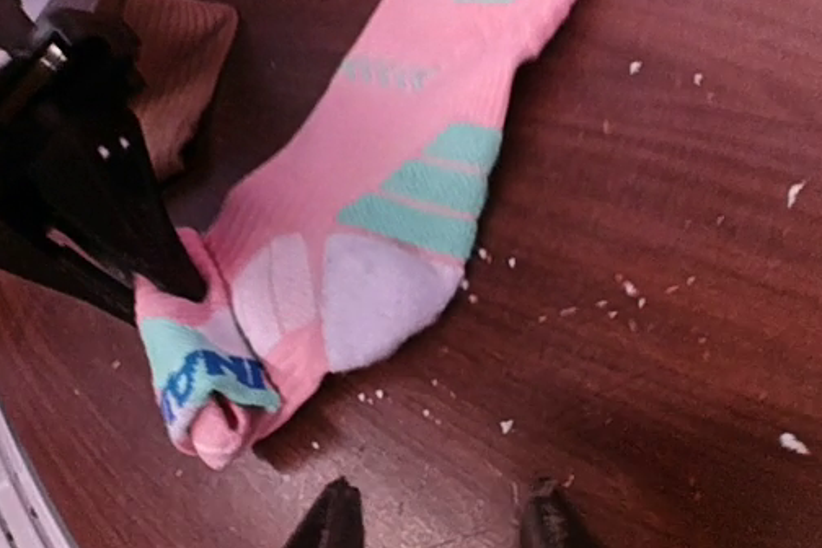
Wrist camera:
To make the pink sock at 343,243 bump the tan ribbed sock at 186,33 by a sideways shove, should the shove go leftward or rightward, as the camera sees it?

leftward

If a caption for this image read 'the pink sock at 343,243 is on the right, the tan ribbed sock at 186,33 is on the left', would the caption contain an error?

no

